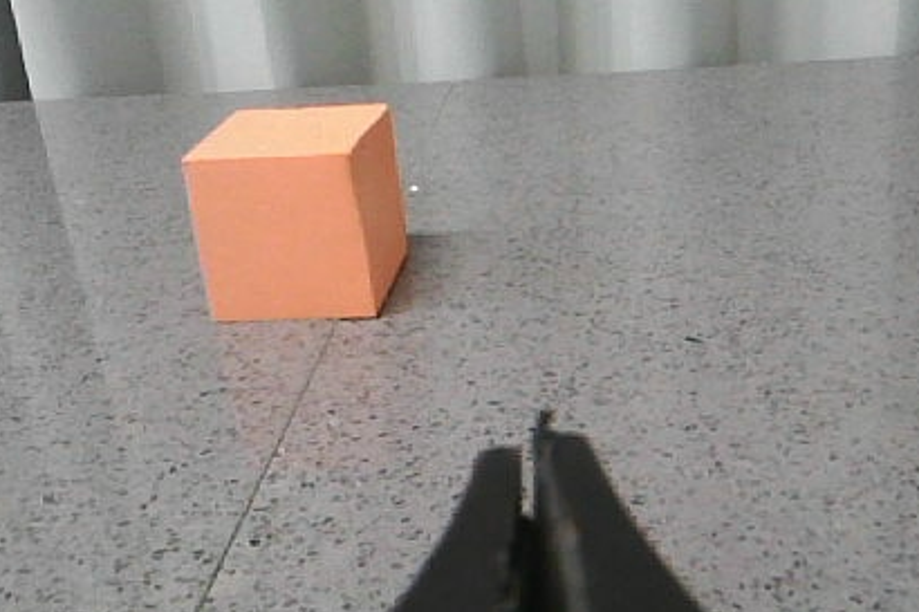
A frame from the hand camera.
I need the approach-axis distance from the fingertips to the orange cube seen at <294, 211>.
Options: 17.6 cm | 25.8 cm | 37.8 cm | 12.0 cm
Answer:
25.8 cm
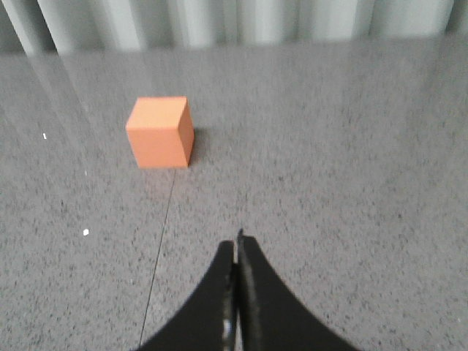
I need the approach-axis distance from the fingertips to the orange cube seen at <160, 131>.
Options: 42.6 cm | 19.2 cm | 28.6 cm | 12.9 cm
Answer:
28.6 cm
